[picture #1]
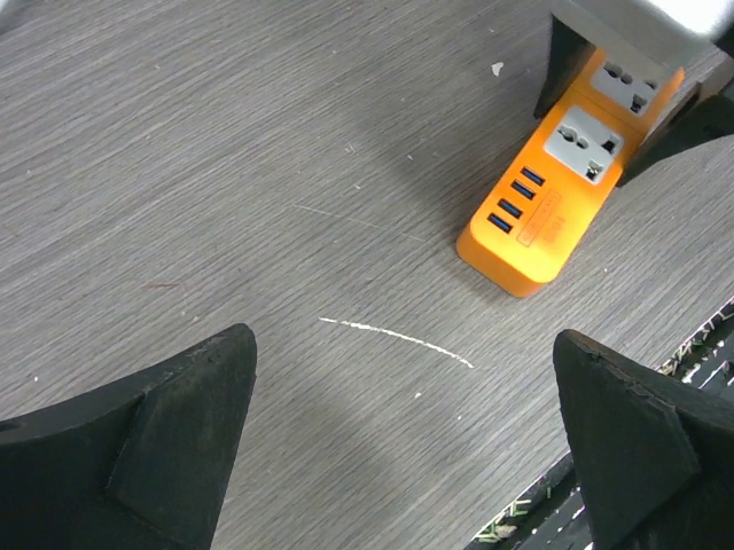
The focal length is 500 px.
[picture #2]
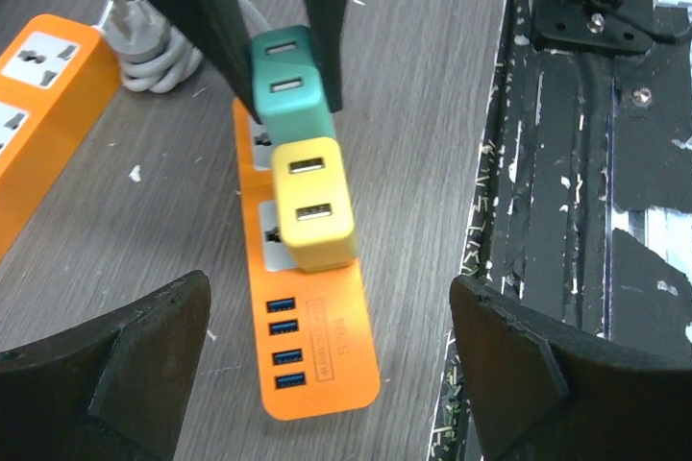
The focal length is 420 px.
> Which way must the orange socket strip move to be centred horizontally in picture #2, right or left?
right
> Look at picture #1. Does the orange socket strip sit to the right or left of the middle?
right
